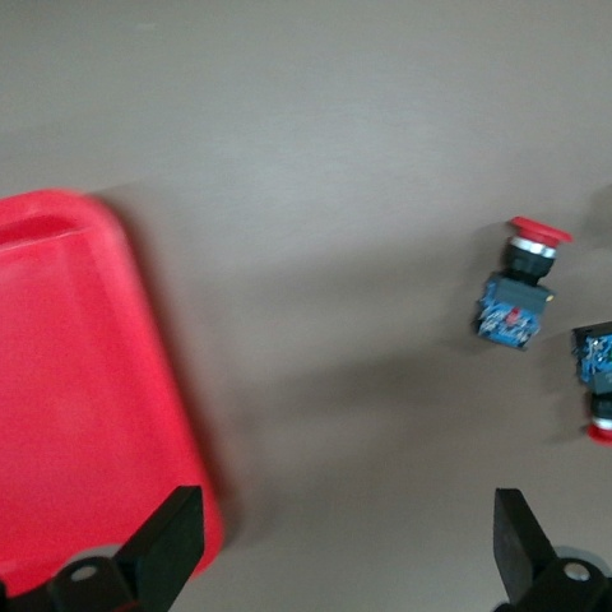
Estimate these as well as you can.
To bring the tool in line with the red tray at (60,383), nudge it left.
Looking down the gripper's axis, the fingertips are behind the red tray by seven inches.
